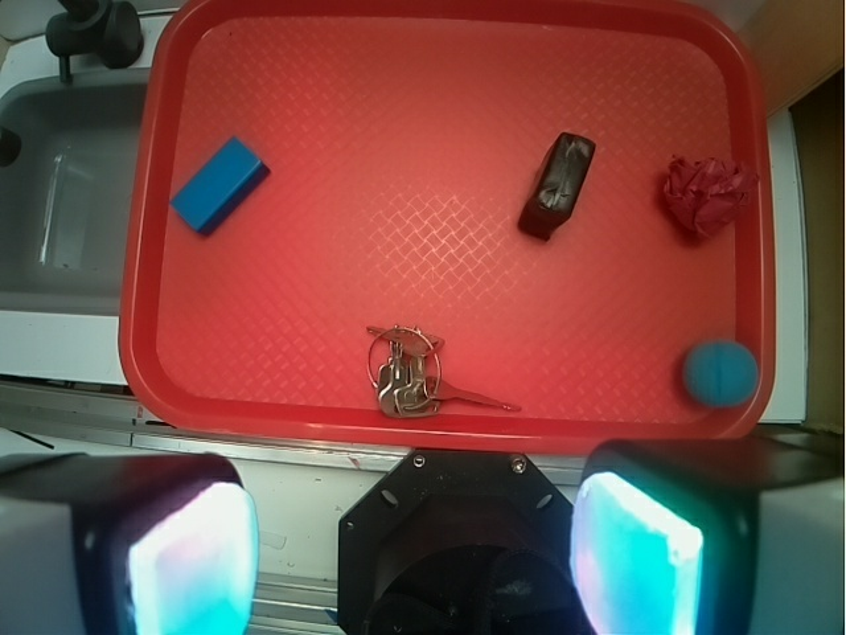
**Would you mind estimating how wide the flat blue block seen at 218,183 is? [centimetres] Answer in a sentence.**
The flat blue block seen at 218,183 is approximately 3.4 centimetres in width.

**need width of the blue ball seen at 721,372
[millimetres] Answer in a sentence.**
The true width of the blue ball seen at 721,372 is 43 millimetres.

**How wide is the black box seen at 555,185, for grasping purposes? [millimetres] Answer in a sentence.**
For the black box seen at 555,185, the width is 23 millimetres.

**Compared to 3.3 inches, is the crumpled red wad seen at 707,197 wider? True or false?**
False.

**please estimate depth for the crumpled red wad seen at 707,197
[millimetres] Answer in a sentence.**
Looking through the camera, the crumpled red wad seen at 707,197 is about 244 millimetres away.

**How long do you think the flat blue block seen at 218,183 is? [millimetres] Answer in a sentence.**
The length of the flat blue block seen at 218,183 is about 63 millimetres.

